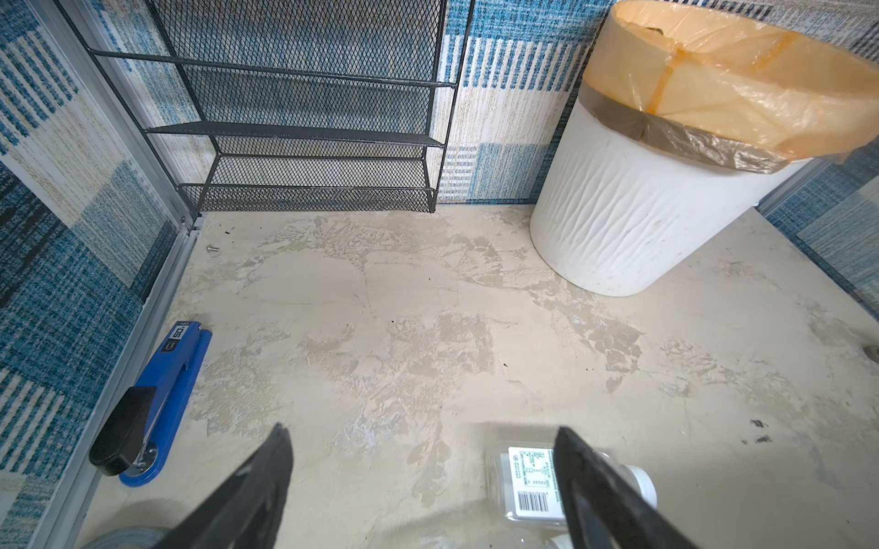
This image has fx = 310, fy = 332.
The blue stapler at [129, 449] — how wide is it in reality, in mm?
56 millimeters
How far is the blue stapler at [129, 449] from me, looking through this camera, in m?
0.271 meters
